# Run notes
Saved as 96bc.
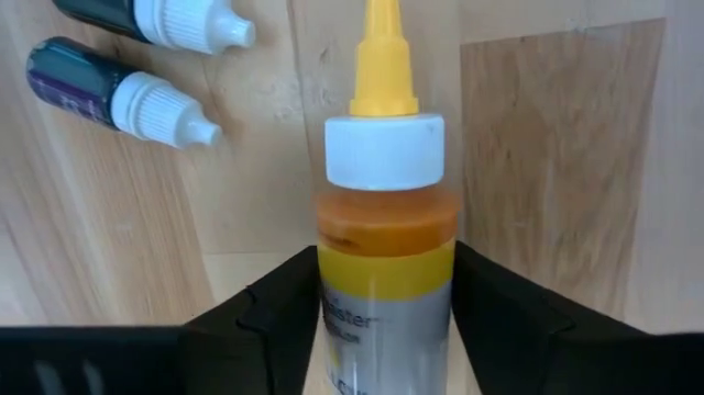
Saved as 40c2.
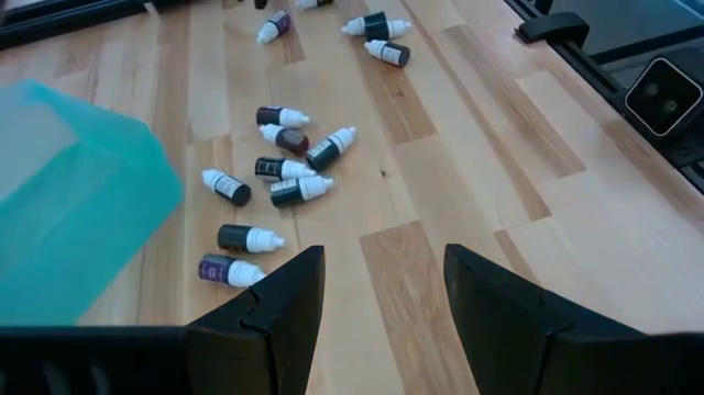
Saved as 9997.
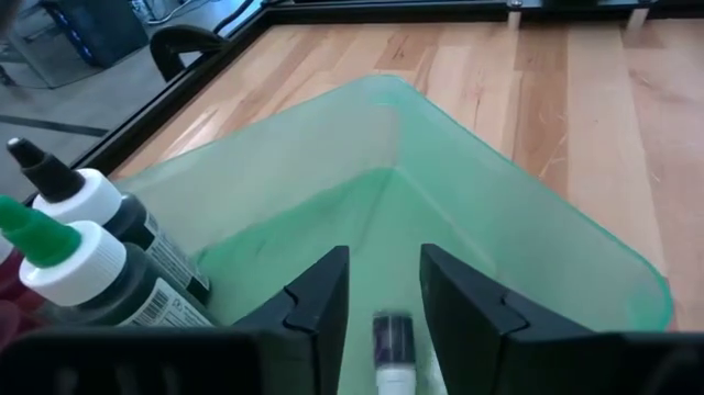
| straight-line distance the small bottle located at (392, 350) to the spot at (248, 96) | 30 cm |
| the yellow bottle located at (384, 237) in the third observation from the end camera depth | 7 cm |
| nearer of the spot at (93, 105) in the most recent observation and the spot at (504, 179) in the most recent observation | the spot at (504, 179) in the most recent observation |
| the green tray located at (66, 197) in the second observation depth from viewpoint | 32 cm |
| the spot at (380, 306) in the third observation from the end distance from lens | 8 cm |
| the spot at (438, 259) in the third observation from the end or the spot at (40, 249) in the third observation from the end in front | the spot at (438, 259) in the third observation from the end |
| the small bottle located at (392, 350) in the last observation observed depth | 15 cm |
